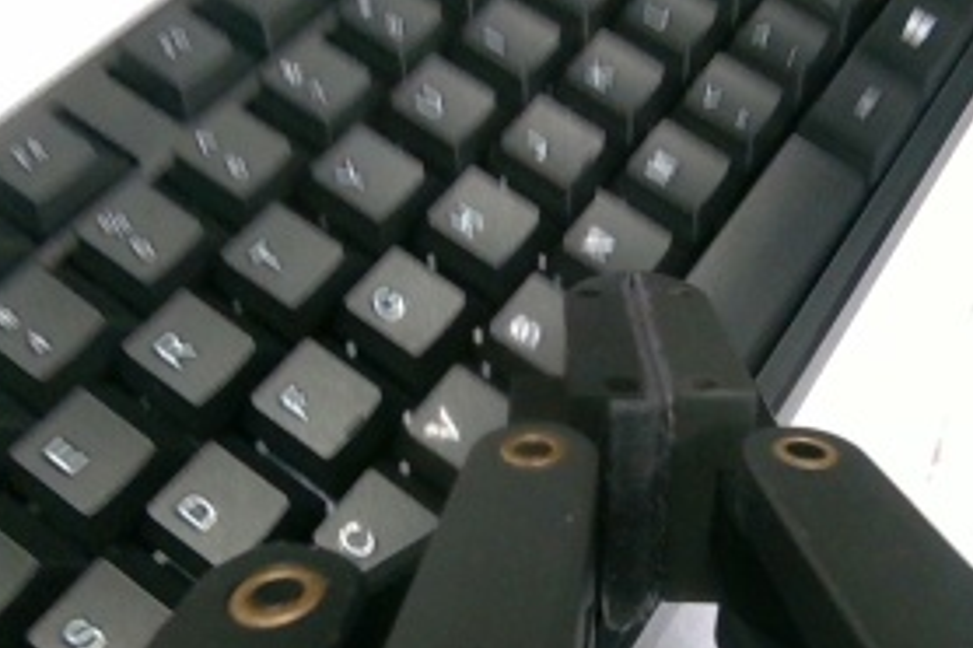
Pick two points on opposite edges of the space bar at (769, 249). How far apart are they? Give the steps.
Actual size ≈ 1.6 cm
Opposite edges: (729, 224), (813, 276)
Apparent size = sqrt((813 - 729)^2 + (276 - 224)^2) = 99 px
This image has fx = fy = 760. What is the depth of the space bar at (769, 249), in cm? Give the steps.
Distance from the camera = focal length * actual size / apparent size = 760 * 1.6 / 99 = 12.3 cm
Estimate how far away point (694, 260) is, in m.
0.125
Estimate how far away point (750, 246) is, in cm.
12.2
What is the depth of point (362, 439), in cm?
10.5
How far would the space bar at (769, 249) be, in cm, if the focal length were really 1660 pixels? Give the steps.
Distance from the camera = focal length * actual size / apparent size = 1660 * 1.6 / 99 = 26.8 cm
